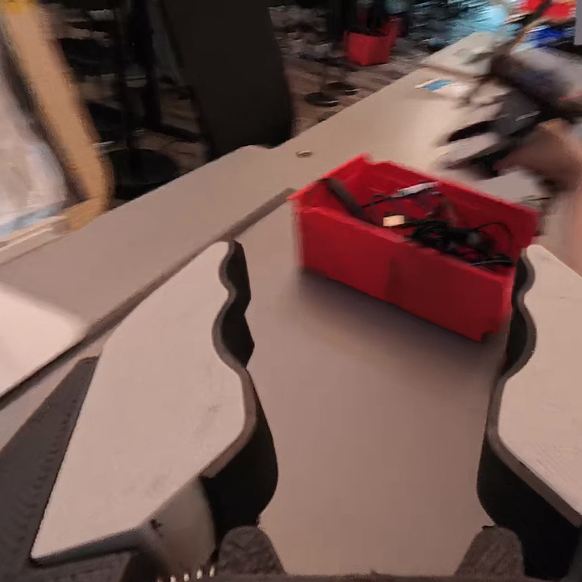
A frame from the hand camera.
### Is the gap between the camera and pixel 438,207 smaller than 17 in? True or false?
False.

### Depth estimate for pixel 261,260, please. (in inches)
27 in.

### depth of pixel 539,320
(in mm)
89 mm.

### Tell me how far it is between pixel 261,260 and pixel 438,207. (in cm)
26 cm.

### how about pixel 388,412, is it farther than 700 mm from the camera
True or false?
False.

